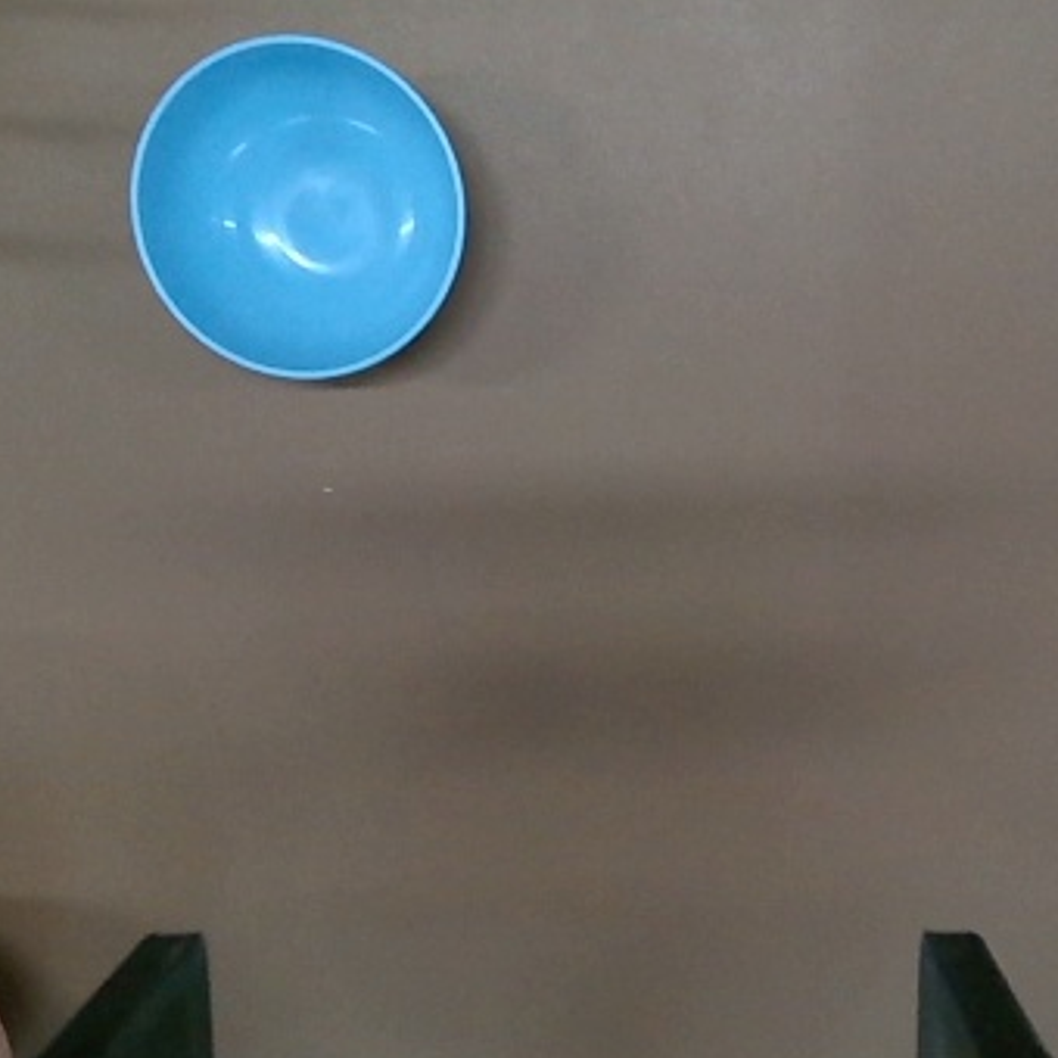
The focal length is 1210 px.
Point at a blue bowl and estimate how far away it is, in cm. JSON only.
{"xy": [300, 219], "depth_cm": 52.3}
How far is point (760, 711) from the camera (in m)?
0.580
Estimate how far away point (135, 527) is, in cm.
56.2
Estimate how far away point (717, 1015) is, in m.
0.614
